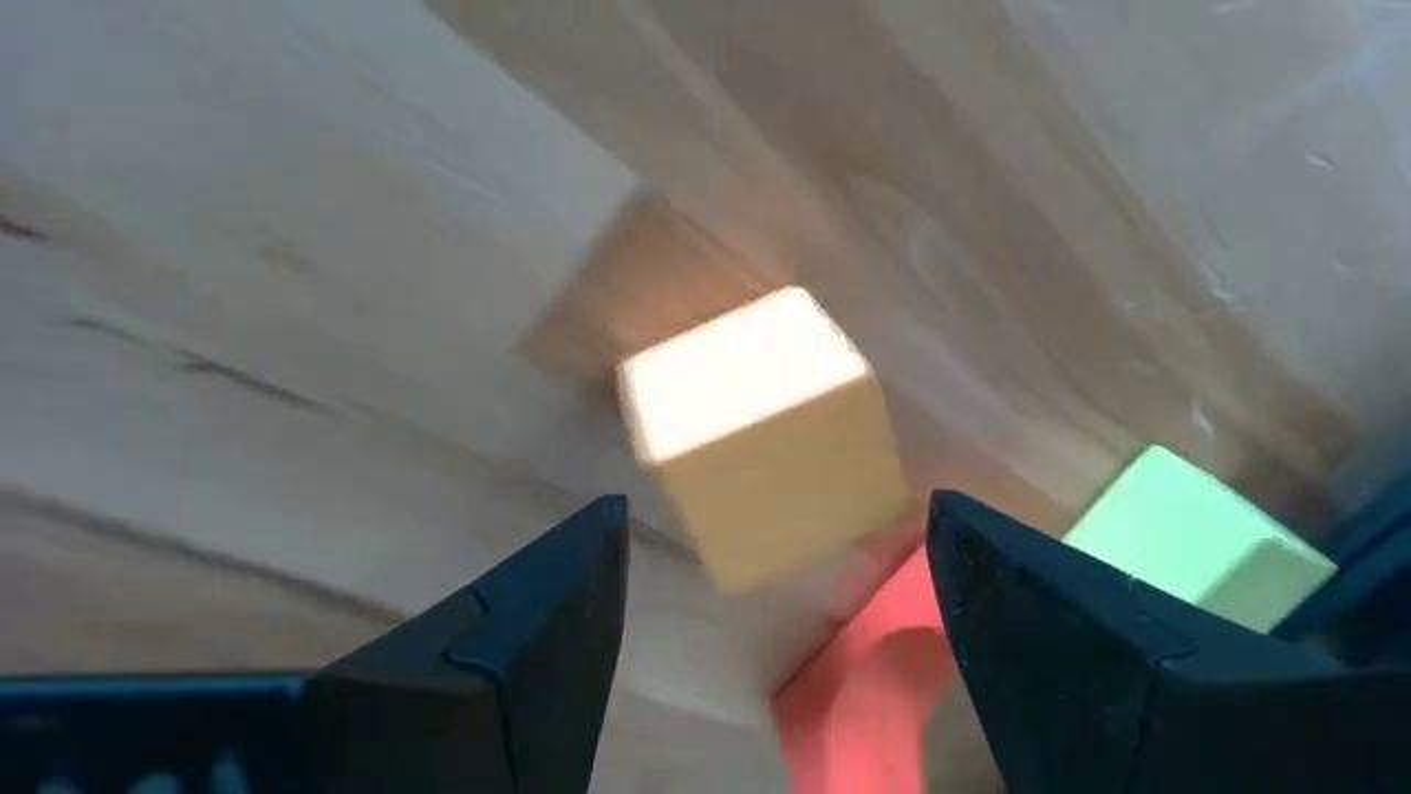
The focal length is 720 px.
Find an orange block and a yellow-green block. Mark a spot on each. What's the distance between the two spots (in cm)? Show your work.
Orange block: pixel (759, 468), depth ≈ 9.6 cm
Yellow-green block: pixel (1193, 541), depth ≈ 14.4 cm
Offset across the image ≈ 9.3 cm
Depth offset = 14.4 - 9.6 = 4.8 cm
Straight-line distance = √(offset across the image² + depth offset²) = √(9.3² + 4.8²) = 10.5 cm
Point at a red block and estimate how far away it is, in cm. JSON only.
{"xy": [885, 676], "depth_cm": 15.9}
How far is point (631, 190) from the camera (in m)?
0.104
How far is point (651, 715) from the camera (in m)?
0.167
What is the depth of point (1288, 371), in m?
0.158
